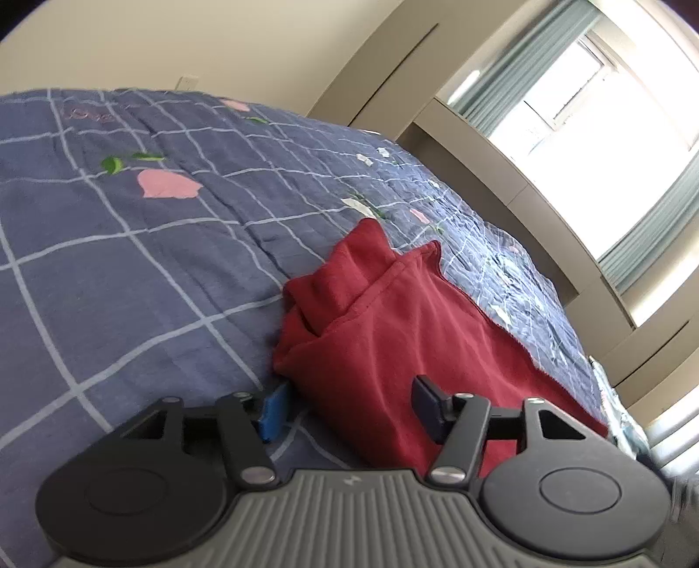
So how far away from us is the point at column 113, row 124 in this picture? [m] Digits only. 0.187
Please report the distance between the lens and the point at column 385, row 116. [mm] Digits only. 1615
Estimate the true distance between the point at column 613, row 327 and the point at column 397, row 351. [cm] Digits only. 206.9
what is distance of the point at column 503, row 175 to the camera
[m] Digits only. 1.522
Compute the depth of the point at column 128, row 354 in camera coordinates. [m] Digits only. 0.104
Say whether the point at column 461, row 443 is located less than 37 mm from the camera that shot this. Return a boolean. false
